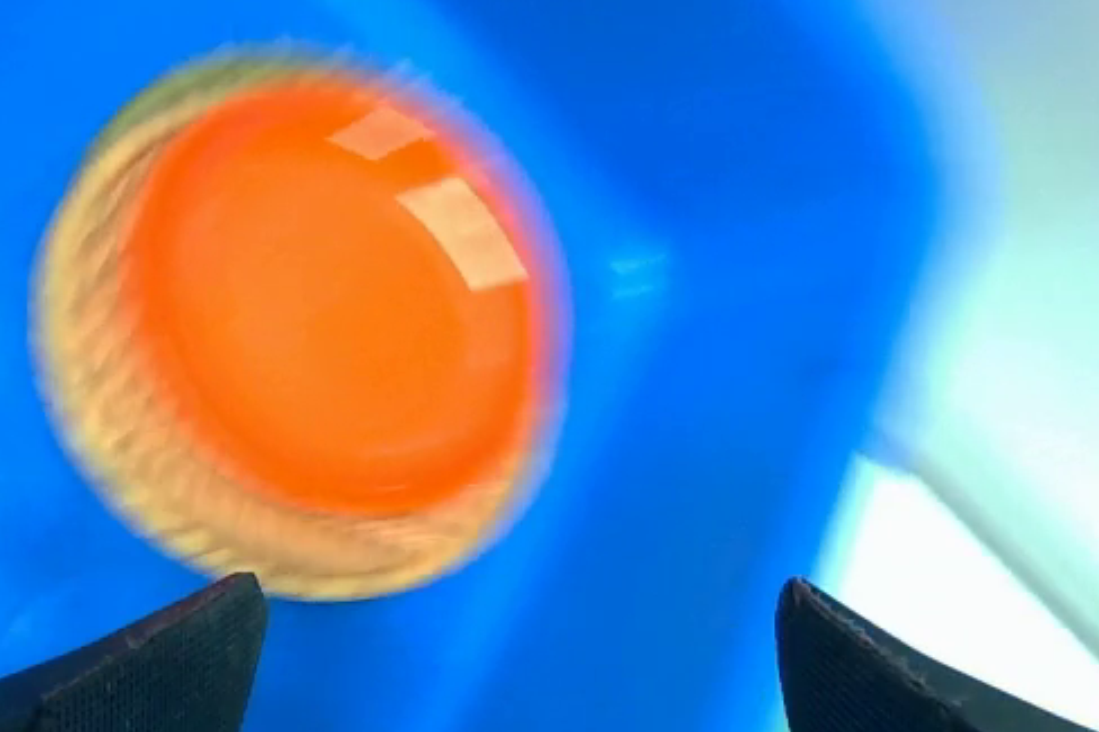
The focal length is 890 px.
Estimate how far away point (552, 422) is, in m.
0.398
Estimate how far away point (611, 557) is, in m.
0.337
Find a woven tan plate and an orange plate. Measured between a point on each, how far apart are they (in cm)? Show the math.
Woven tan plate: pixel (172, 489), depth ~ 27.4 cm
Orange plate: pixel (327, 269), depth ~ 30.8 cm
Difference in the image plane ~ 8.7 cm
Depth difference = 30.8 - 27.4 = 3.4 cm
Straight-line distance = sqrt(difference in the image plane**2 + depth difference**2) = sqrt(8.7**2 + 3.4**2) = 9.3 cm
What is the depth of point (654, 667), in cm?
28.5
